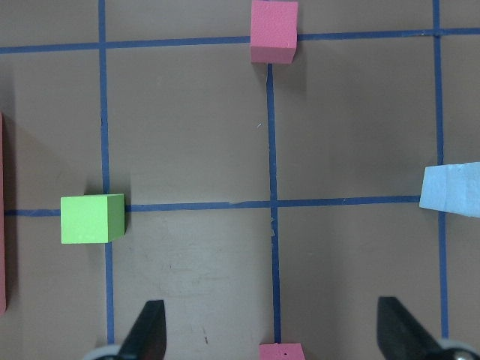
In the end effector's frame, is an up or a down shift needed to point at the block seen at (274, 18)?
up
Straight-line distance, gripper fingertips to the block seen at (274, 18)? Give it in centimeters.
approximately 38.9 cm
